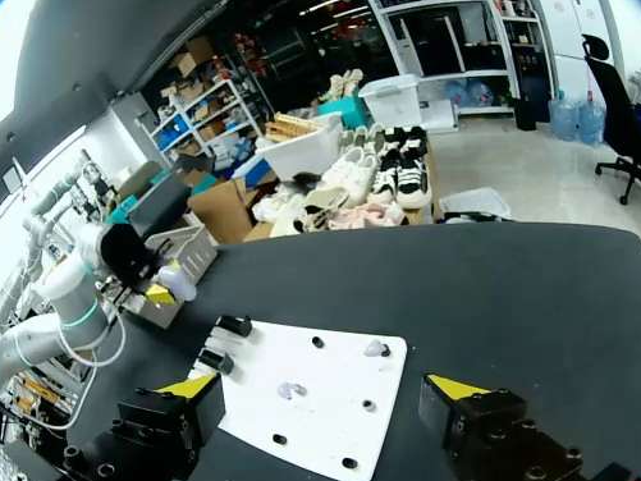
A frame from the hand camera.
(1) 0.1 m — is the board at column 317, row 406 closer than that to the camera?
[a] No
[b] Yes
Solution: a
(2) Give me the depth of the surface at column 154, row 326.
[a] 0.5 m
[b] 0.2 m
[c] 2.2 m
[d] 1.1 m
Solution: a
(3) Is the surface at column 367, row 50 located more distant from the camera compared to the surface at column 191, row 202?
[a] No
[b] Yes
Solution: b
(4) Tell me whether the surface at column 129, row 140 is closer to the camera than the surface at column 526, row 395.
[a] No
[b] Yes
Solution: a
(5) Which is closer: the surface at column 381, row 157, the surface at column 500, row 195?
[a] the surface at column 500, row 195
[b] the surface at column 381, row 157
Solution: b
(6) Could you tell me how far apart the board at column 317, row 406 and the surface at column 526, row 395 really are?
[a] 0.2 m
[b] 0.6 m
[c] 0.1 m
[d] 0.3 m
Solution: a
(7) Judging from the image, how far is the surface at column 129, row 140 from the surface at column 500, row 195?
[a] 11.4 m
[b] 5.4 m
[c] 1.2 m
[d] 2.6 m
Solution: b
